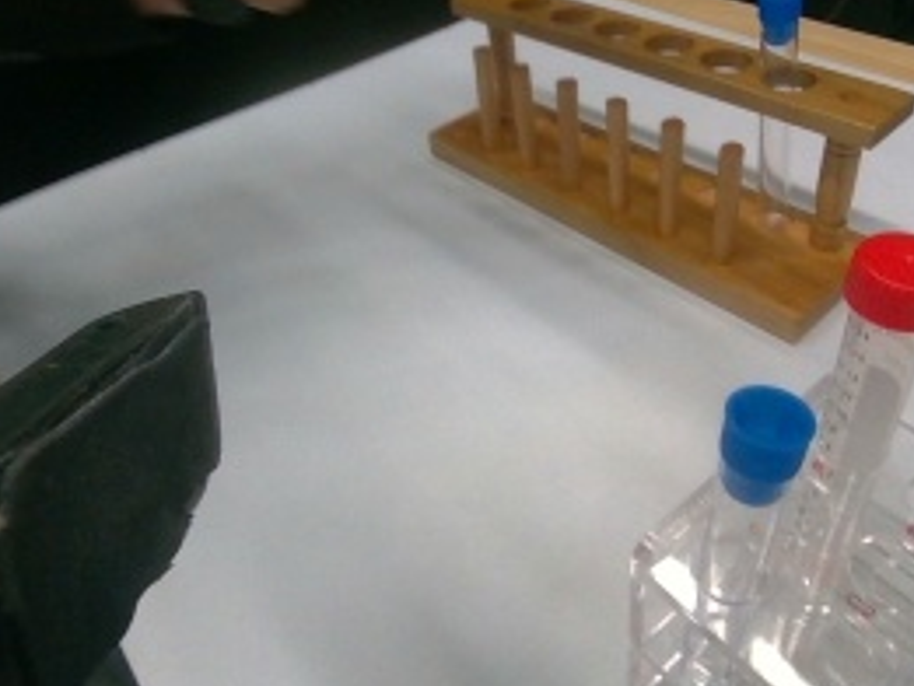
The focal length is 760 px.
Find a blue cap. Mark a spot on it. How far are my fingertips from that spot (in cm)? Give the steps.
Where the fingertips would meet: pixel (566, 323), depth ≈ 11.2 cm
Blue cap: pixel (768, 432), depth ≈ 13.8 cm
Forward = object depth − fingertip depth = 13.8 − 11.2 = 2.6 cm
Right of the fingertips ≈ 3.9 cm
Down from the fingertips ≈ 2.1 cm
Distance = √(forward² + right² + down²) = √(2.6² + 3.9² + 2.1²) = 5.1 cm
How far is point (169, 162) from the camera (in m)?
0.482
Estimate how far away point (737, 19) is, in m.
0.617
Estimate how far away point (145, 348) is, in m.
0.074
